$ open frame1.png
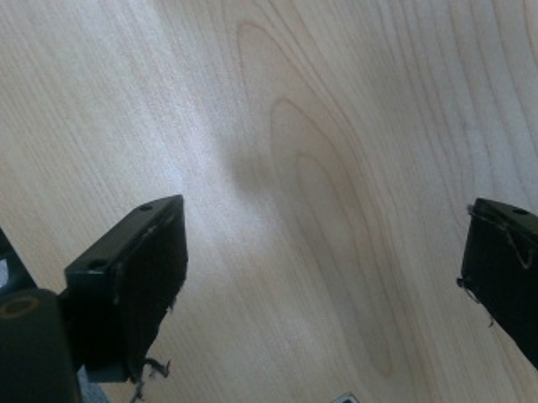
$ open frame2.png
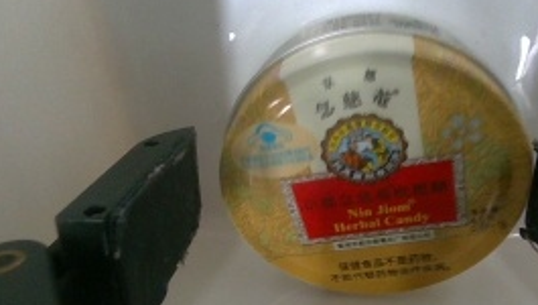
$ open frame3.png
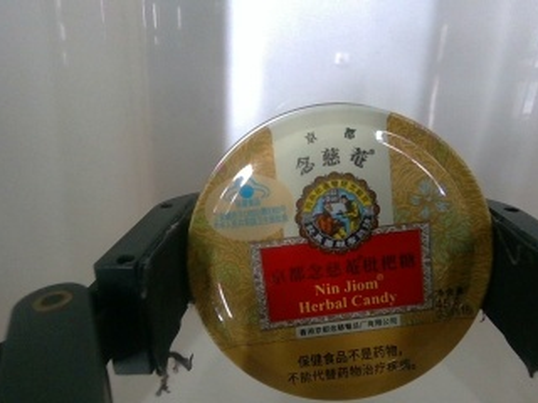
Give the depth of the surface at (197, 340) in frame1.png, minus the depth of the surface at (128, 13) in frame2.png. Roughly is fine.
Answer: 0.05 m
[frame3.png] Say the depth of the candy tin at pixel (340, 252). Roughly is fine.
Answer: 0.08 m
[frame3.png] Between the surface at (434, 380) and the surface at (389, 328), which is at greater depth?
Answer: the surface at (434, 380)
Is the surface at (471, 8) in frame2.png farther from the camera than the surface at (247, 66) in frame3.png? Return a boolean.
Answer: false
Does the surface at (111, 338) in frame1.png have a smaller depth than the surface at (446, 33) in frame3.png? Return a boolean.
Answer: true
